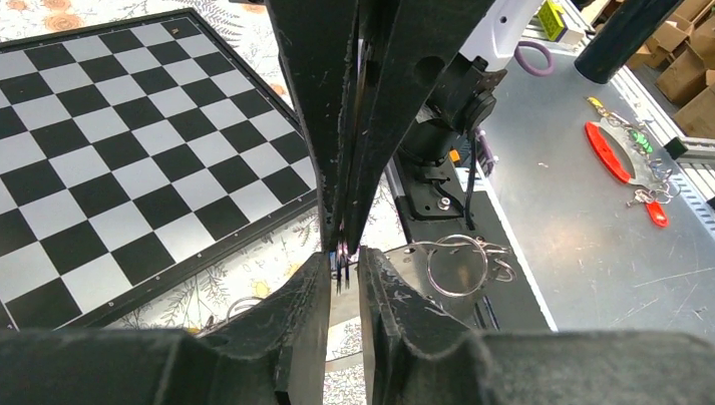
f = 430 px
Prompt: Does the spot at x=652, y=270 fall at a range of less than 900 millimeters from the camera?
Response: yes

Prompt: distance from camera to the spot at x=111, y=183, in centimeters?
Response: It's 36.0 centimeters away.

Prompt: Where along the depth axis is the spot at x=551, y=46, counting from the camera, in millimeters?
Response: That's 802 millimeters.

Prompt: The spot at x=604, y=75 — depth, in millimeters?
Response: It's about 758 millimeters away.

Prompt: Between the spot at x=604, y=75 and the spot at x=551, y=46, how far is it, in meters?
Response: The distance is about 0.109 meters.

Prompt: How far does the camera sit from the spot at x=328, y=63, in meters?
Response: It's 0.100 meters away.

